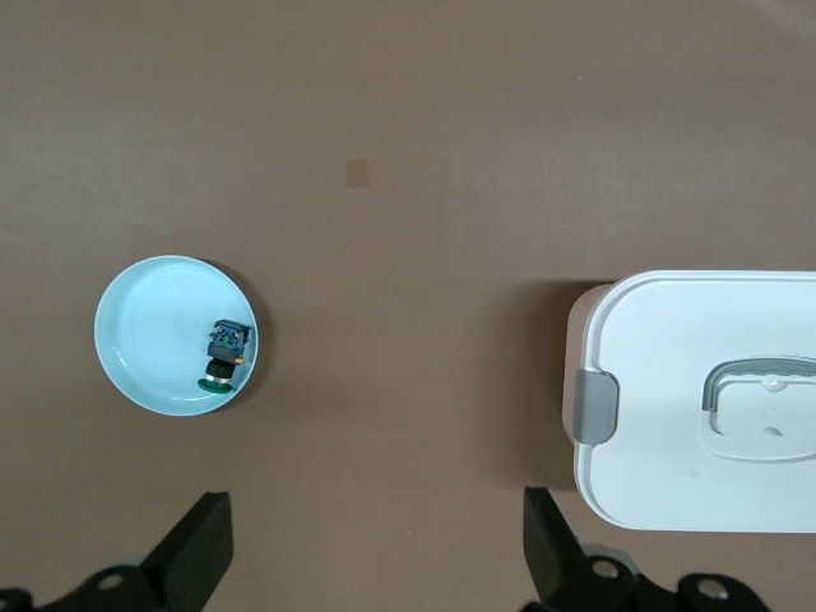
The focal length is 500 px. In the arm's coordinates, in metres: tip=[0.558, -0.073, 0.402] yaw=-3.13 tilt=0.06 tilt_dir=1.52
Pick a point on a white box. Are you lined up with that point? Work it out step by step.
White box: at (663, 383)
Where the gripper would land: (404, 311)
Error right in the picture ≈ 0.226 m
Error up in the picture ≈ -0.046 m
Picture right, in the arm's axes = (cos(yaw), sin(yaw)) = (cos(-3.13), sin(-3.13)) = (-1.000, -0.012)
Picture up, in the arm's axes = (-sin(yaw), cos(yaw)) = (0.012, -1.000)
Move = error right × picture right + error up × picture up = 0.226 × (-1.000, -0.012) + (-0.046) × (0.012, -1.000) = (-0.227, 0.043) m
Goal = tip + move = (0.558, -0.073) + (-0.227, 0.043) = (0.331, -0.030) m
Distance to move = √((-0.227)² + 0.043²) = 0.231 m
Lined up (within 0.02 m)? 0.231 ≥ 0.02, so no
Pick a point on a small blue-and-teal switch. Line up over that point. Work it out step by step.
Small blue-and-teal switch: at (226, 353)
Where the gripper would land: (404, 311)
Error right in the picture ≈ -0.197 m
Error up in the picture ≈ -0.038 m
Picture right, in the arm's axes = (cos(yaw), sin(yaw)) = (cos(-3.13), sin(-3.13)) = (-1.000, -0.012)
Picture up, in the arm's axes = (-sin(yaw), cos(yaw)) = (0.012, -1.000)
Move = error right × picture right + error up × picture up = -0.197 × (-1.000, -0.012) + (-0.038) × (0.012, -1.000) = (0.197, 0.040) m
Goal = tip + move = (0.558, -0.073) + (0.197, 0.040) = (0.755, -0.033) m
Distance to move = √(0.197² + 0.040²) = 0.201 m
Lined up before moving (within 0.02 m)? 0.201 ≥ 0.02, so no
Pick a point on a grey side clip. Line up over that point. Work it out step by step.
Grey side clip: at (594, 406)
Where the gripper would land: (404, 311)
Error right in the picture ≈ 0.165 m
Error up in the picture ≈ -0.063 m
Picture right, in the arm's axes = (cos(yaw), sin(yaw)) = (cos(-3.13), sin(-3.13)) = (-1.000, -0.012)
Picture up, in the arm's axes = (-sin(yaw), cos(yaw)) = (0.012, -1.000)
Move = error right × picture right + error up × picture up = 0.165 × (-1.000, -0.012) + (-0.063) × (0.012, -1.000) = (-0.166, 0.061) m
Goal = tip + move = (0.558, -0.073) + (-0.166, 0.061) = (0.392, -0.012) m
Distance to move = √((-0.166)² + 0.061²) = 0.177 m
Lined up before moving (within 0.02 m)? 0.177 ≥ 0.02, so no
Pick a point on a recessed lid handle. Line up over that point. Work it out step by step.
Recessed lid handle: at (765, 367)
Where the gripper would land: (404, 311)
Error right in the picture ≈ 0.318 m
Error up in the picture ≈ -0.035 m
Picture right, in the arm's axes = (cos(yaw), sin(yaw)) = (cos(-3.13), sin(-3.13)) = (-1.000, -0.012)
Picture up, in the arm's axes = (-sin(yaw), cos(yaw)) = (0.012, -1.000)
Move = error right × picture right + error up × picture up = 0.318 × (-1.000, -0.012) + (-0.035) × (0.012, -1.000) = (-0.318, 0.031) m
Goal = tip + move = (0.558, -0.073) + (-0.318, 0.031) = (0.240, -0.042) m
Distance to move = √((-0.318)² + 0.031²) = 0.320 m
Lined up before moving (within 0.02 m)? 0.320 ≥ 0.02, so no
